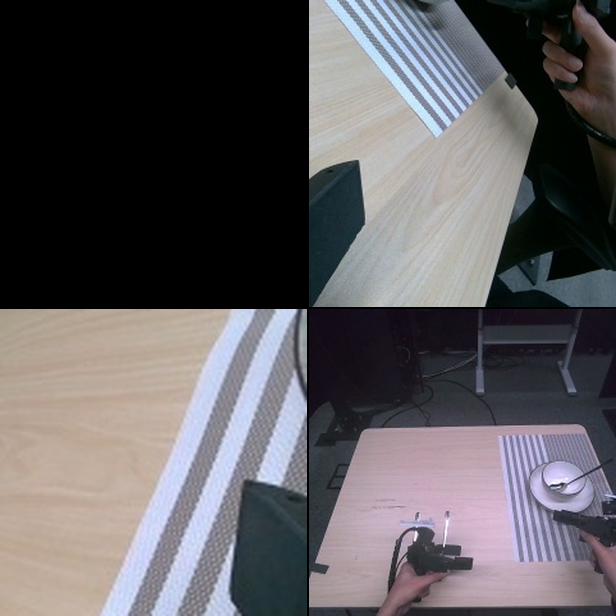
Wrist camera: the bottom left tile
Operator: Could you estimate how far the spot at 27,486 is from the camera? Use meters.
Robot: about 0.324 meters
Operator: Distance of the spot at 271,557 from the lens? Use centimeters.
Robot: about 9.6 centimeters
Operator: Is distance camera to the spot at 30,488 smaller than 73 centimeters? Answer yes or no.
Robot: yes
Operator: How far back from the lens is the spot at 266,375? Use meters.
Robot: about 0.256 meters
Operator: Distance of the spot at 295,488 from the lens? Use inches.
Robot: about 8.5 inches
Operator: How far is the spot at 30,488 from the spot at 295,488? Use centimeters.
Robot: about 16.0 centimeters
